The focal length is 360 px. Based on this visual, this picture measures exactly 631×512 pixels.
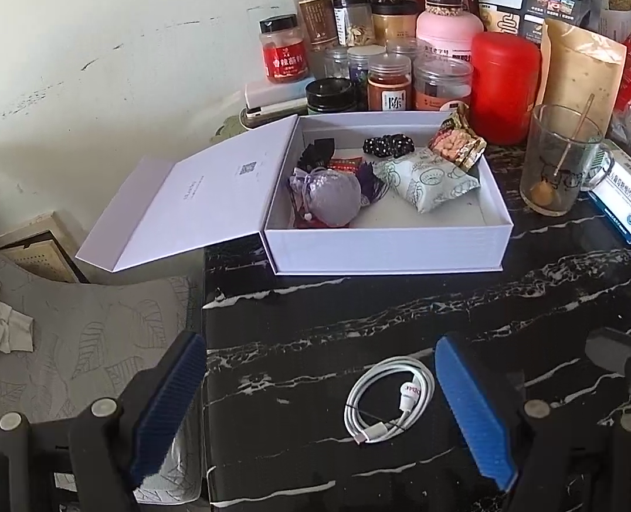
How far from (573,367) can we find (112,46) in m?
0.778

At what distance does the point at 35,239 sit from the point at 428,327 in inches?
35.41

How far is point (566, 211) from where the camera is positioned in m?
0.358

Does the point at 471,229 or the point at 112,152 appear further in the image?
the point at 112,152

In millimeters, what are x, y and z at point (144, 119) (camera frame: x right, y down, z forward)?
(-325, -253, 591)

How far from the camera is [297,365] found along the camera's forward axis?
11.58 inches

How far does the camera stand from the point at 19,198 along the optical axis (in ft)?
2.066

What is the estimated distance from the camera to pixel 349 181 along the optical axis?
0.376 metres

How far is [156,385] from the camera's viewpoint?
0.273ft

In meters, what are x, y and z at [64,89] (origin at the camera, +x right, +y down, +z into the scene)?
(-0.477, -0.303, 0.504)

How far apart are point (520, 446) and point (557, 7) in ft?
1.875

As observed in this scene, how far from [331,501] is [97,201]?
750 mm

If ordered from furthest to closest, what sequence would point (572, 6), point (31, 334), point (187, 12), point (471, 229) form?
1. point (31, 334)
2. point (187, 12)
3. point (572, 6)
4. point (471, 229)

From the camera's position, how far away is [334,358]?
294 mm

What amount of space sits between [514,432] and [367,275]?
0.282 metres

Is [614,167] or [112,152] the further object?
[112,152]

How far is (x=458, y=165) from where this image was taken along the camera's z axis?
38.2cm

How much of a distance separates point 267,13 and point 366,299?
19.33 inches

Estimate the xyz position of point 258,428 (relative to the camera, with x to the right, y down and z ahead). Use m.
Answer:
(-0.045, 0.137, 0.260)

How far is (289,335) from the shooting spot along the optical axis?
315 mm

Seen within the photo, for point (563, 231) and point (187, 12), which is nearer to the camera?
point (563, 231)

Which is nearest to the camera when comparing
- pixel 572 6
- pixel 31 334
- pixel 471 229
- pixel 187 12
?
pixel 471 229

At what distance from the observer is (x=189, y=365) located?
0.101 meters
